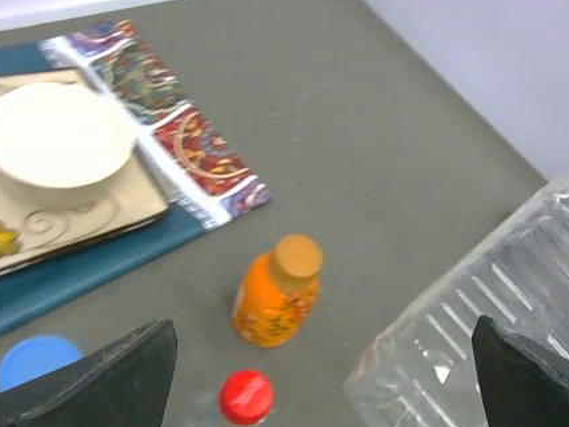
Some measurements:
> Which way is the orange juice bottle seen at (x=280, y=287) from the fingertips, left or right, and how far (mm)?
Probably 33 mm to the left.
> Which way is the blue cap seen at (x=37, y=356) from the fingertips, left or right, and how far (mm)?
Probably 114 mm to the left.
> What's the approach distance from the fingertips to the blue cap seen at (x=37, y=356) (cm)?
Roughly 2.3 cm ahead of the tips.
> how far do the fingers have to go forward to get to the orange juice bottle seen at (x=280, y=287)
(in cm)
Looks like 16.9 cm.
